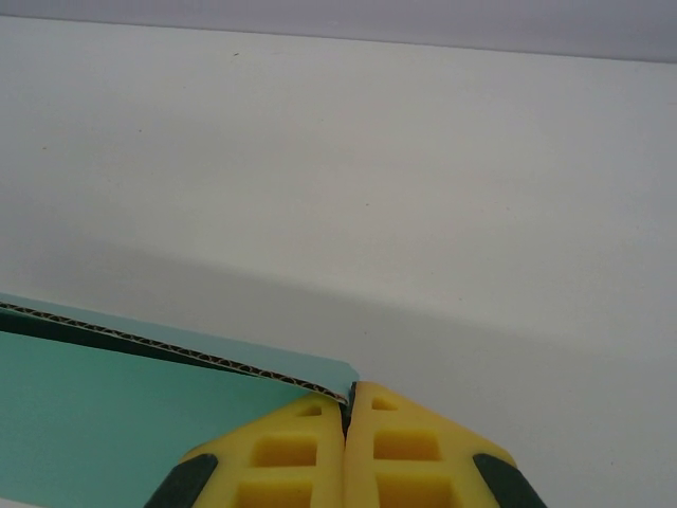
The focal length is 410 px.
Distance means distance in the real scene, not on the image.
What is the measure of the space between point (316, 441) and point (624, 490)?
190 mm

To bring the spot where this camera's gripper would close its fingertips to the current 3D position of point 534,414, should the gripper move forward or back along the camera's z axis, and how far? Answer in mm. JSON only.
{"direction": "forward", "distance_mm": 113}

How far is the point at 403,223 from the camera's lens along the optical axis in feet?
0.950

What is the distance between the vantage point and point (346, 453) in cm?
6.4

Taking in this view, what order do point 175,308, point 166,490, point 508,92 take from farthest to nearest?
1. point 508,92
2. point 175,308
3. point 166,490

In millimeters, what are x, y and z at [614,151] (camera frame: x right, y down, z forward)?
(217, -80, 324)

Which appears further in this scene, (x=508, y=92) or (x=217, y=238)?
(x=508, y=92)

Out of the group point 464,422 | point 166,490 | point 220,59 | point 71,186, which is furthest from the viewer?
point 220,59

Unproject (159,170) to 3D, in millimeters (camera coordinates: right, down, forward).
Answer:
(-150, -68, 340)

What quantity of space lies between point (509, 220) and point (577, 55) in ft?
0.861

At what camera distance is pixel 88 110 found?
40.4 centimetres

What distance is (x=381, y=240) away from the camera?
28.2cm

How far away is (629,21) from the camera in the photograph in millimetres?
385

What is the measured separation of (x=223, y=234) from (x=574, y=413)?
0.781 ft

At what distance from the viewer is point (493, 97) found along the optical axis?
0.379 m

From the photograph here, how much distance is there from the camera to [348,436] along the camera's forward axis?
70 millimetres

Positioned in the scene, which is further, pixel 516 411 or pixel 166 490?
pixel 516 411

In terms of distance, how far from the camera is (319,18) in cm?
47.5

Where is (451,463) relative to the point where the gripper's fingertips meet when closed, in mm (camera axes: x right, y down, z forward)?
(16, -4, -32)

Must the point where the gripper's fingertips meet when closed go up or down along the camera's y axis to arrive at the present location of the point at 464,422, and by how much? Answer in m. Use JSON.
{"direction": "down", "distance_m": 0.049}

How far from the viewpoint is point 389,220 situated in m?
0.292

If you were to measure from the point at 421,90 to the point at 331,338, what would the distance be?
268 millimetres

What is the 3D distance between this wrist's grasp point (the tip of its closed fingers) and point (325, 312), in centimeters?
15.6

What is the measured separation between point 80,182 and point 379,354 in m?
0.282

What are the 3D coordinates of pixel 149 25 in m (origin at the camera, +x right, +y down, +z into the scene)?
(-0.250, -0.298, 0.536)

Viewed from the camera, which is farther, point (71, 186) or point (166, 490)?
point (71, 186)

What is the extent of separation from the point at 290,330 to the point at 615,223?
9.03 inches
